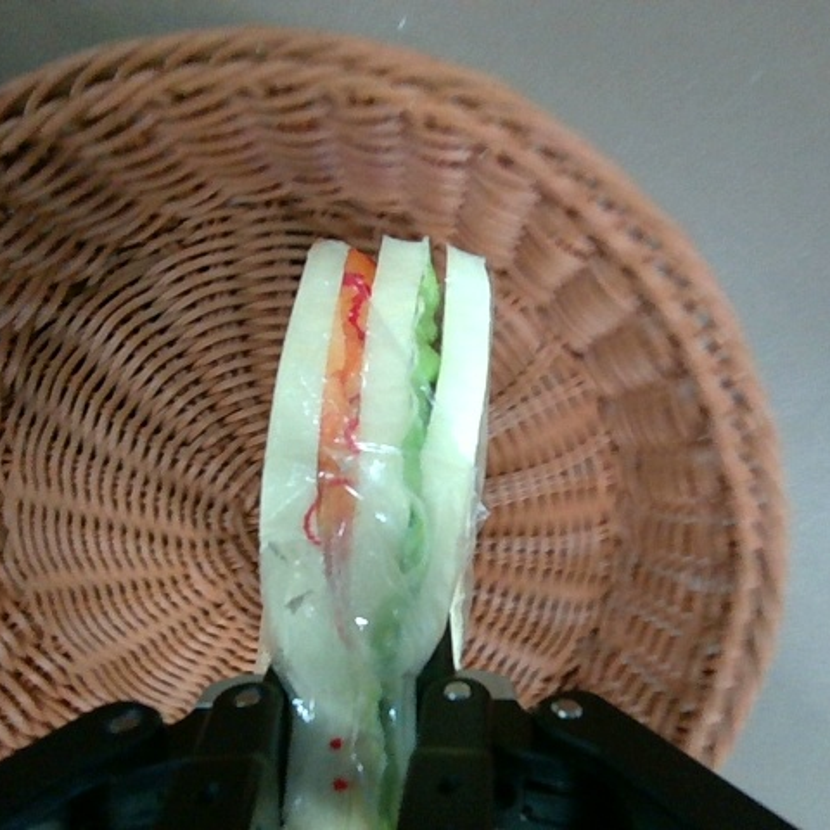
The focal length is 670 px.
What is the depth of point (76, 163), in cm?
17.9
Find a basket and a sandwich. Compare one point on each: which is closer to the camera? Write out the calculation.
Basket: pixel (78, 433), depth ≈ 22.6 cm
Sandwich: pixel (377, 517), depth ≈ 13.4 cm
Compare the depths: 13.4 < 22.6
Answer: sandwich
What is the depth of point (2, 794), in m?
0.094
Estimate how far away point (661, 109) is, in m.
0.219
